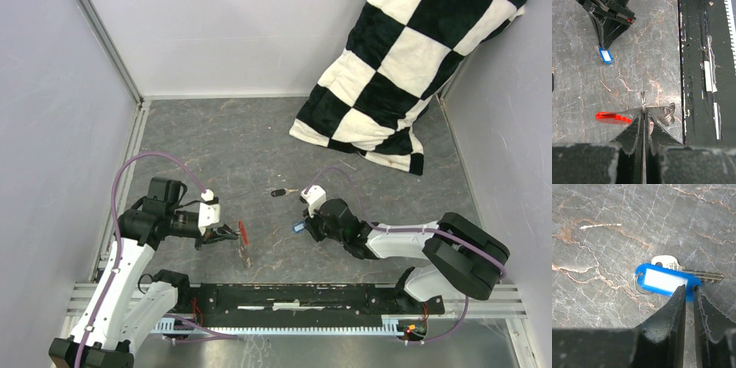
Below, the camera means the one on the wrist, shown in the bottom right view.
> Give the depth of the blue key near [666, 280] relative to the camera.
About 15.1 cm from the camera.
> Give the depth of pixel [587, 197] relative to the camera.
About 18.2 cm from the camera.
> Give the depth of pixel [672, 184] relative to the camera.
About 16.2 cm from the camera.
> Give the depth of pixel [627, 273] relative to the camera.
About 17.2 cm from the camera.
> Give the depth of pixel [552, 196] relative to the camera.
About 19.0 cm from the camera.
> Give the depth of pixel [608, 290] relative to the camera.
About 17.6 cm from the camera.
